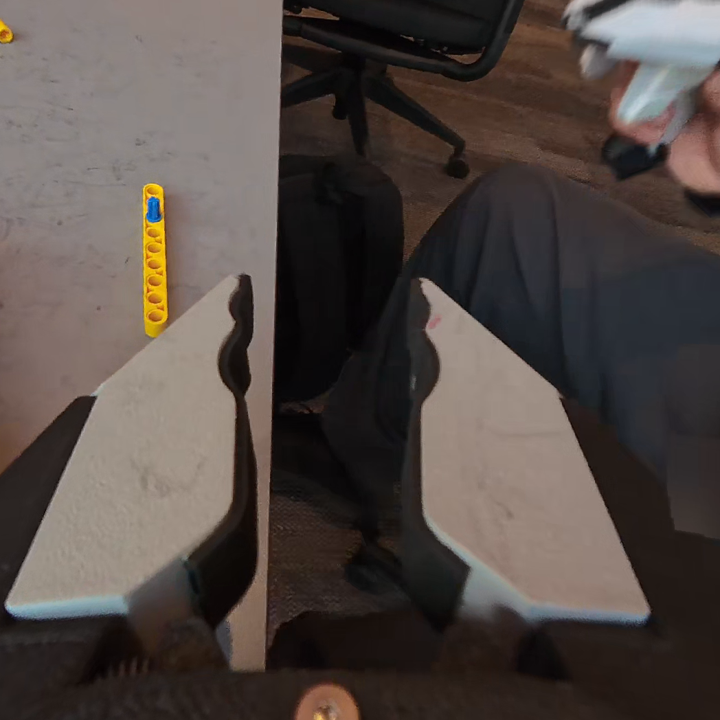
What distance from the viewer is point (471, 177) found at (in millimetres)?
1538

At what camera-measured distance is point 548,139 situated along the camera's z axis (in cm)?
178.5

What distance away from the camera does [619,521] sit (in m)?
0.075

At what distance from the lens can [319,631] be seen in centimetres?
22.0

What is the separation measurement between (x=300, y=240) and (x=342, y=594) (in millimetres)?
402

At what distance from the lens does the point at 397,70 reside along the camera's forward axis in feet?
5.693

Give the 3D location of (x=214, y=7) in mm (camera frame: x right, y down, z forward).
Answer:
(-92, -220, 329)

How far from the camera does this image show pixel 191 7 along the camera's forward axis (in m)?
0.322

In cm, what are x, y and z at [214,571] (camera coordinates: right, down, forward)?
(-1.9, 2.6, 7.0)

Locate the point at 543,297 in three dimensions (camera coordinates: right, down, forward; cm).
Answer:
(11.1, -4.0, 34.7)

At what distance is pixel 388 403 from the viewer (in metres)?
0.309

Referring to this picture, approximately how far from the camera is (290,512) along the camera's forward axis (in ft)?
2.022

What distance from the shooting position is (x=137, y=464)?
0.080 meters
